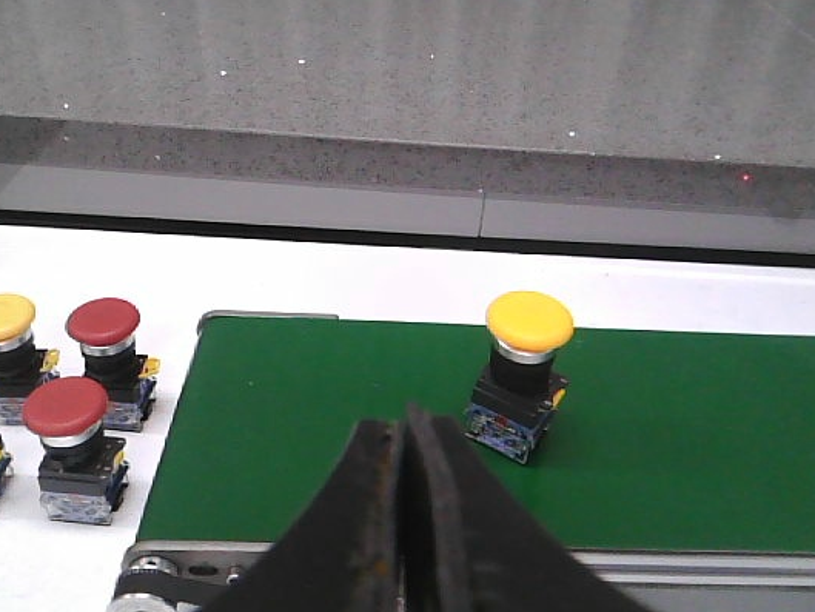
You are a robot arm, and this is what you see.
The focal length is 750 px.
Query: Turned a quarter turn clockwise, would the red button @ [65, 406] sit above the yellow button @ [530, 321] in the picture?
a: yes b: no
Result: a
Query: In the camera's view, which way would the red button @ [65, 406] need to slide to line up with the yellow button @ [530, 321]: left or right?
a: right b: left
Result: a
